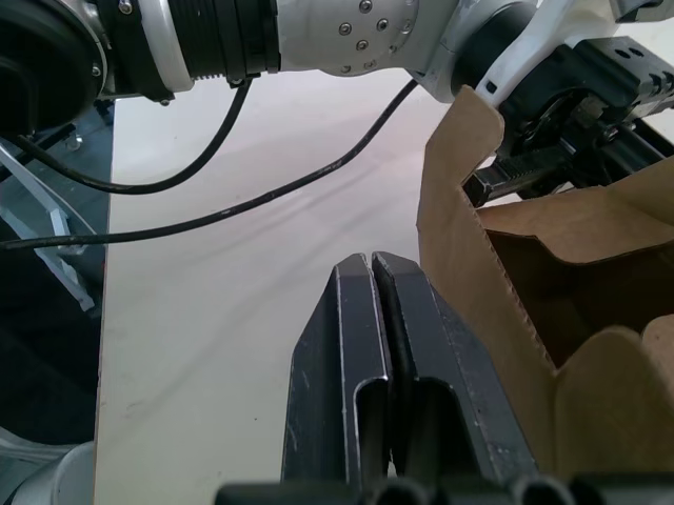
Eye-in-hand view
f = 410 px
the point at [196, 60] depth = 7 inches
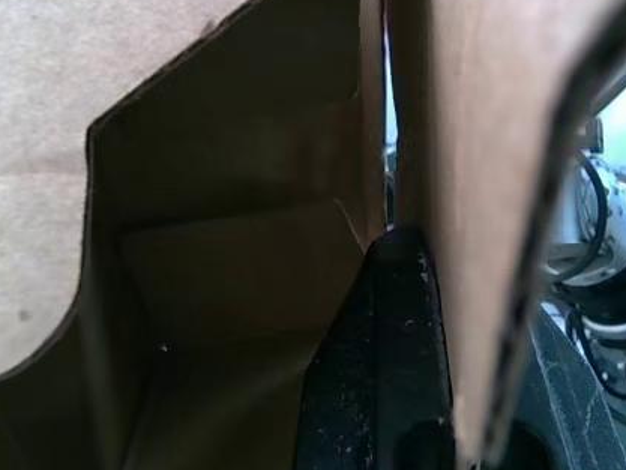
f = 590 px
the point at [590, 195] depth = 12 inches
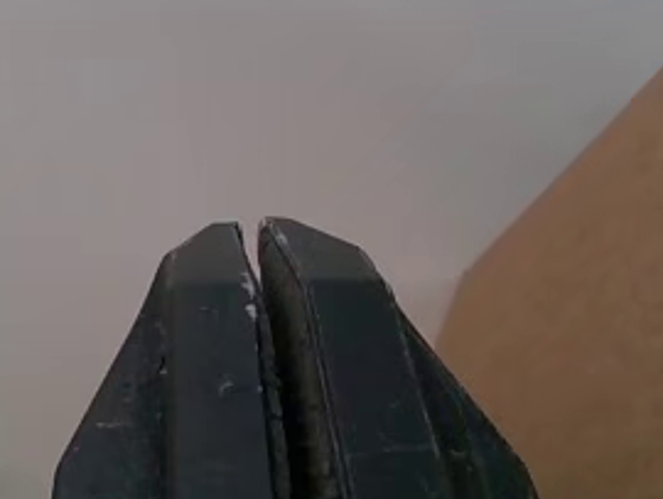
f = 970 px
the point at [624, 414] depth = 3 inches
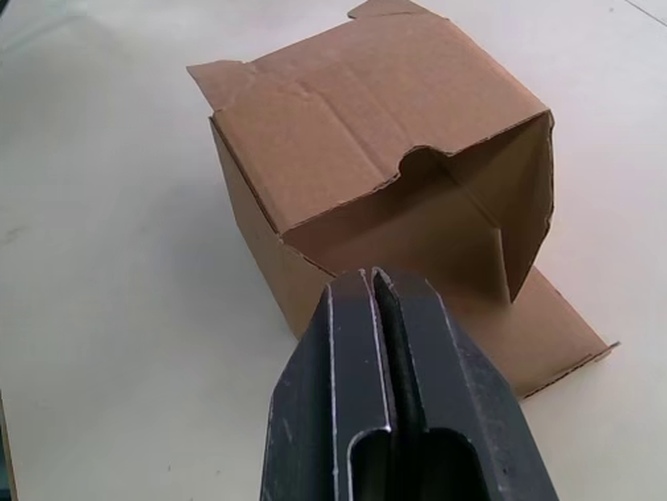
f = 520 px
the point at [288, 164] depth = 7 inches
